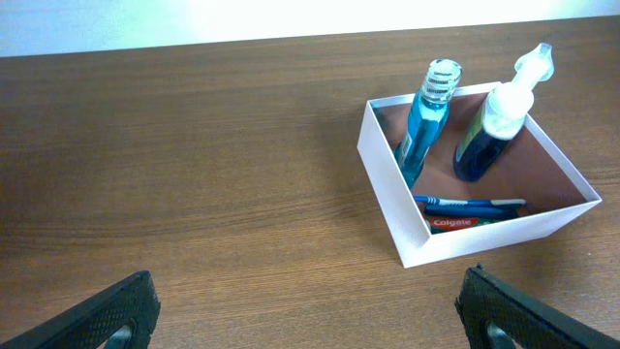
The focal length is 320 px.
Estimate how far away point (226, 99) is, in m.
0.532
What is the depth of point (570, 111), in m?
0.530
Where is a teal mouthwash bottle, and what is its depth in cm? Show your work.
Position in the image: (429, 111)
Endpoints: (409, 116), (442, 128)
Size in the image = √((442 − 409)² + (128 − 116)²) = 35 px
Physical size ≈ 3.7 cm
Depth = focal length × physical size ÷ size in the image = 320 × 3.7 ÷ 35 = 33.8 cm
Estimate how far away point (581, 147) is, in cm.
48.2
